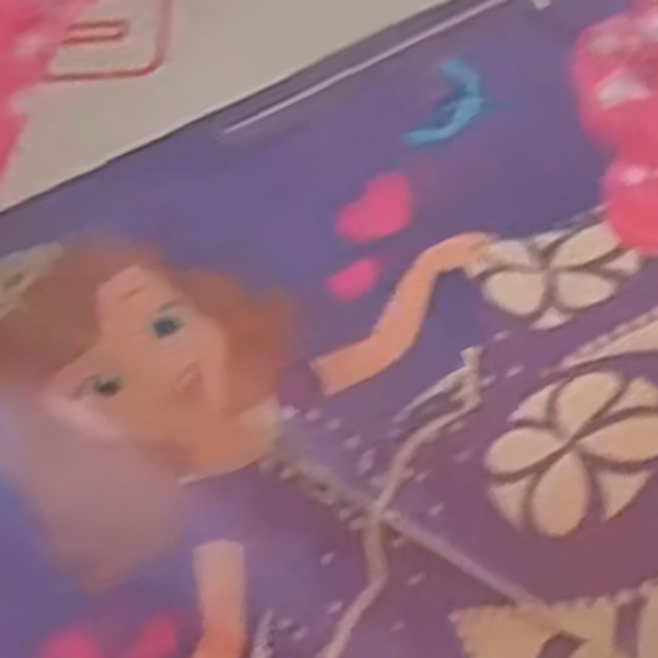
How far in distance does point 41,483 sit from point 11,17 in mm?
258

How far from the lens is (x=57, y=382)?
54.5 cm

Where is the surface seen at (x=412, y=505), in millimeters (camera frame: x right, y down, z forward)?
(37, 77, 510)

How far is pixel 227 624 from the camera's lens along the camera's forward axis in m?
0.509

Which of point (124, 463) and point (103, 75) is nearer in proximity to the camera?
point (124, 463)

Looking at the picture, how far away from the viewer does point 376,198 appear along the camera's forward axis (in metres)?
0.573

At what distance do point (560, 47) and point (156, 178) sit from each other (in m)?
0.218

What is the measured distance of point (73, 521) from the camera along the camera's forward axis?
1.715 feet

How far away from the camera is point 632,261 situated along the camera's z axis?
1.769 ft

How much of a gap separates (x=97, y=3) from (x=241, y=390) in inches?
9.44

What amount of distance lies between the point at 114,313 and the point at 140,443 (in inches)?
2.58

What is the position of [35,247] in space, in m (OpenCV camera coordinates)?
(-0.141, -0.040, 0.586)

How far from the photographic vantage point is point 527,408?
520mm

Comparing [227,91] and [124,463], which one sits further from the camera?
[227,91]

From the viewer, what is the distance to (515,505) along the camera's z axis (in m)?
0.503

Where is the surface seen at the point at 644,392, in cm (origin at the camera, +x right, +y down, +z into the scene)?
(14.3, 2.9, 51.9)

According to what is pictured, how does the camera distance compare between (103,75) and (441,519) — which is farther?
(103,75)

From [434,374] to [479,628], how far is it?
11.7 cm

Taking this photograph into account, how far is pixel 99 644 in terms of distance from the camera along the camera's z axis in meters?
0.509

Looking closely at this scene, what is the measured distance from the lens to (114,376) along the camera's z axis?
0.550 meters

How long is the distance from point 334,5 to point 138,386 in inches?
8.96
